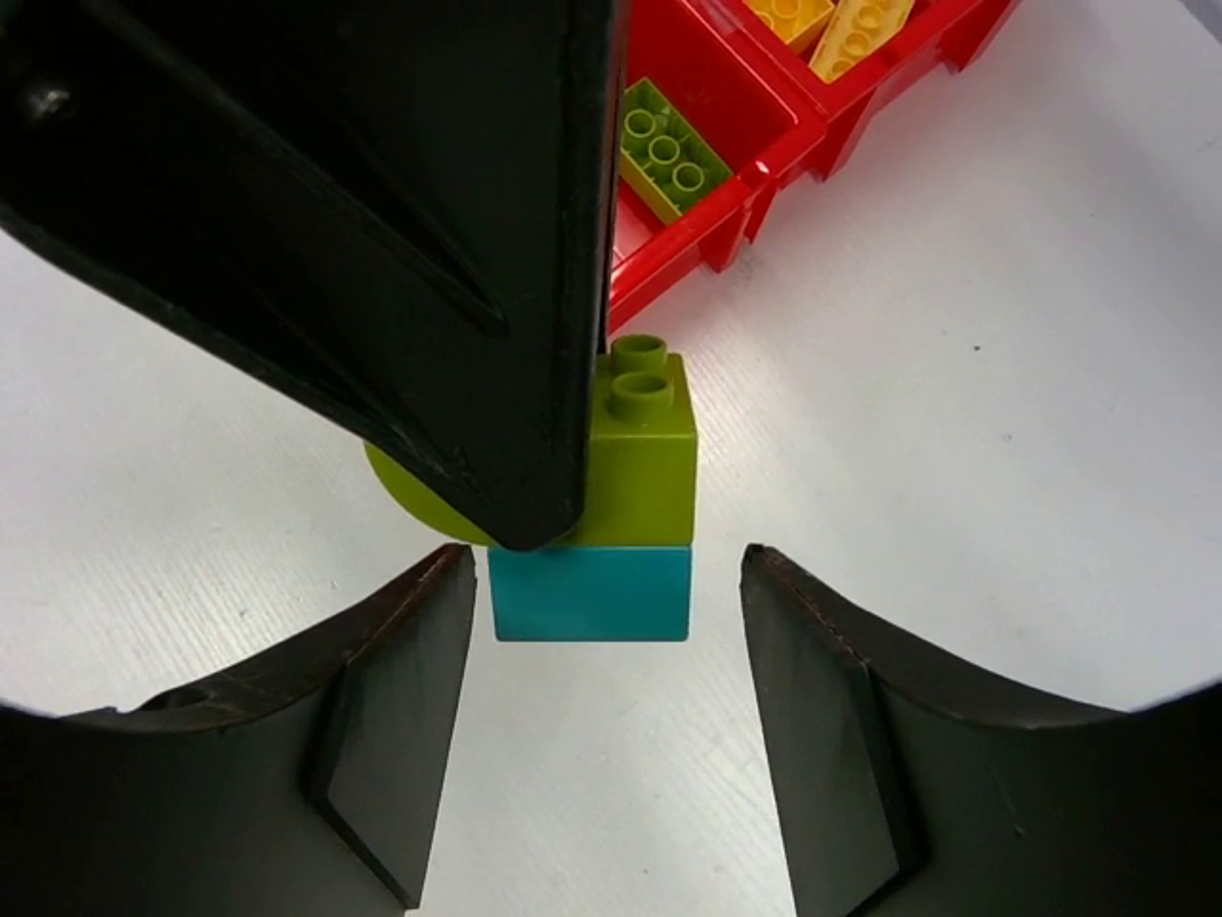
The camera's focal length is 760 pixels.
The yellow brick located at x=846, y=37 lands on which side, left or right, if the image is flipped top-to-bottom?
right

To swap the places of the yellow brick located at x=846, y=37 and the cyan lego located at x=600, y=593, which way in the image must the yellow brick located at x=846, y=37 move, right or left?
left

